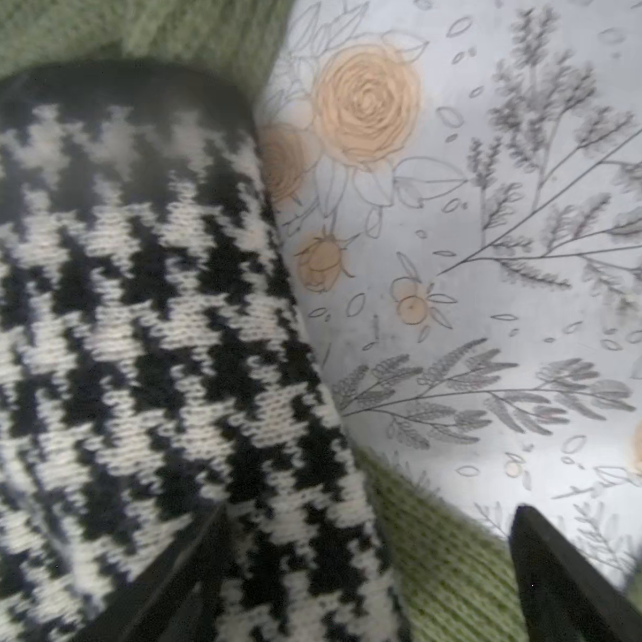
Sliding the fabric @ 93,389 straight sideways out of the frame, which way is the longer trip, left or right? Right
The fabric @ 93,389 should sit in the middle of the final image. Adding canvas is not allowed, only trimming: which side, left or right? Right
